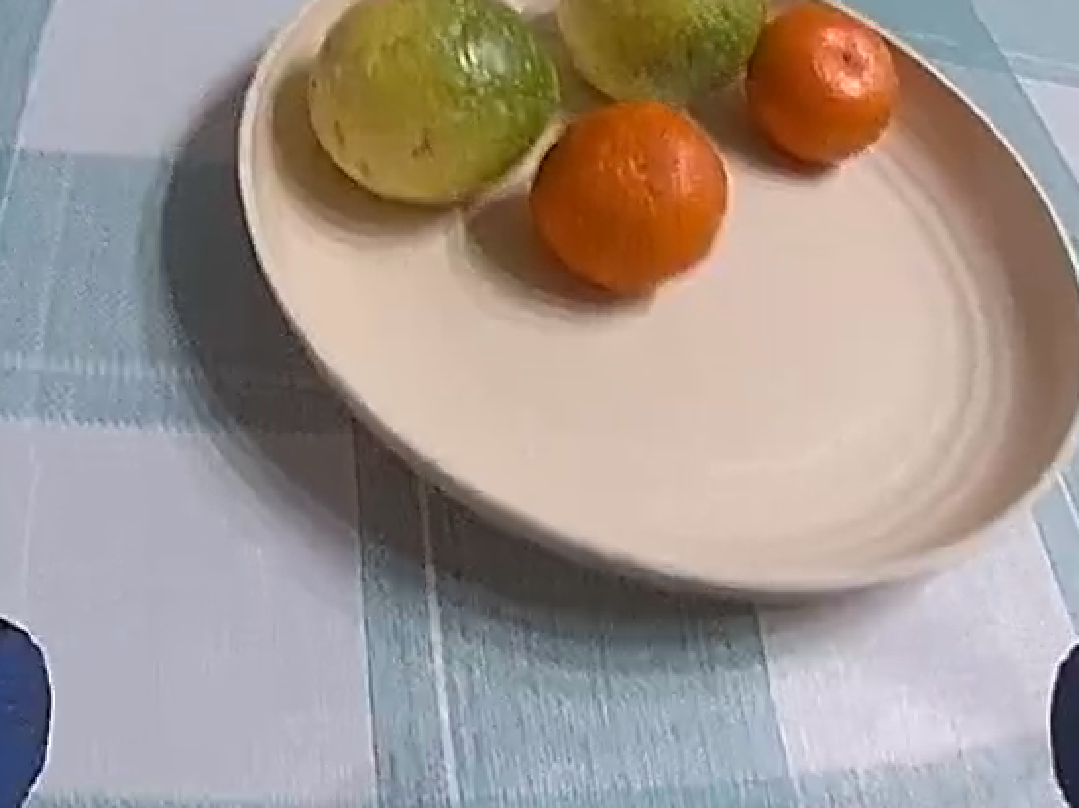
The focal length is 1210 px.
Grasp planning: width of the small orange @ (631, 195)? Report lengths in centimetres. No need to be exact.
Roughly 4 cm
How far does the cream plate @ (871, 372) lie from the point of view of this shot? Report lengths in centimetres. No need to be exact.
Roughly 27 cm
